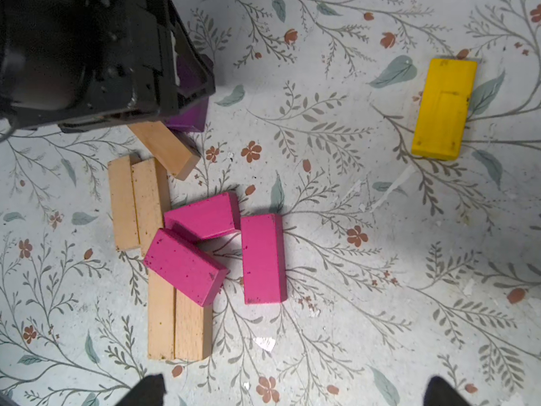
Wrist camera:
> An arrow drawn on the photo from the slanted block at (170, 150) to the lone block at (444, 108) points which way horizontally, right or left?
right
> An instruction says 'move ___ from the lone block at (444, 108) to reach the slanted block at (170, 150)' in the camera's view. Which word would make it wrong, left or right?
right
